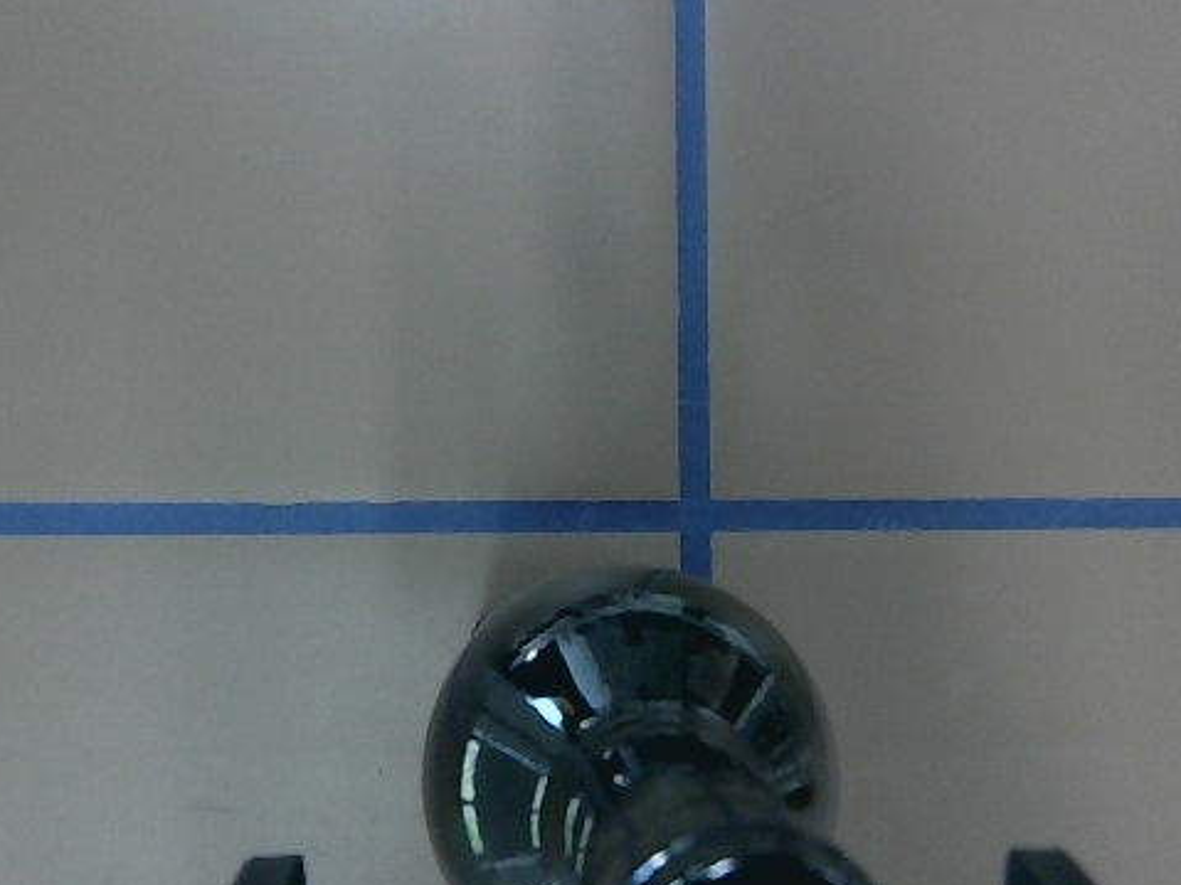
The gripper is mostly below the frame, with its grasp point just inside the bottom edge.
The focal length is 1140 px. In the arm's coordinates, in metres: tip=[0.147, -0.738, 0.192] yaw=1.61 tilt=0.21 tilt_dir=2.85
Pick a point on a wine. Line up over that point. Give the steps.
Wine: pixel (615, 760)
Going straight down, the gripper lands at: (647, 879)
Error right in the picture ≈ -0.004 m
Error up in the picture ≈ 0.017 m
Picture right, in the arm's axes = (cos(yaw), sin(yaw)) = (cos(1.61), sin(1.61)) = (-0.039, 0.999)
Picture up, in the arm's axes = (-sin(yaw), cos(yaw)) = (-0.999, -0.039)
Move = error right * picture right + error up * picture up = -0.004 * (-0.039, 0.999) + 0.017 * (-0.999, -0.039) = (-0.017, -0.005) m
Target = tip + move = (0.147, -0.738) + (-0.017, -0.005) = (0.130, -0.743) m
Distance to move = sqrt((-0.017)^2 + (-0.005)^2) = 0.018 m
Lined up before the move (within 0.02 m)? 0.018 < 0.02, so yes
